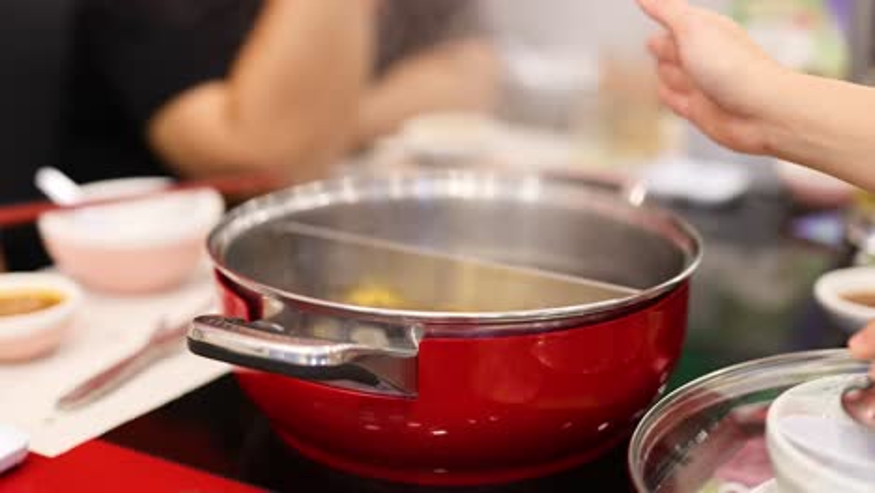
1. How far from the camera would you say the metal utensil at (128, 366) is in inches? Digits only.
42
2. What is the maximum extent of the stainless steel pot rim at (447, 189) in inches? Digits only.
13
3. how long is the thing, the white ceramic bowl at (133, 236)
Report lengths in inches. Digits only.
5
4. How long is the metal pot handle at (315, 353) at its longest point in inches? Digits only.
5
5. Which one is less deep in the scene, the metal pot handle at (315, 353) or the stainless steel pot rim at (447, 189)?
metal pot handle
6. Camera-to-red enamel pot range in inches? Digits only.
35
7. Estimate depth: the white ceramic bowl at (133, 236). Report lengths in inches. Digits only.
47
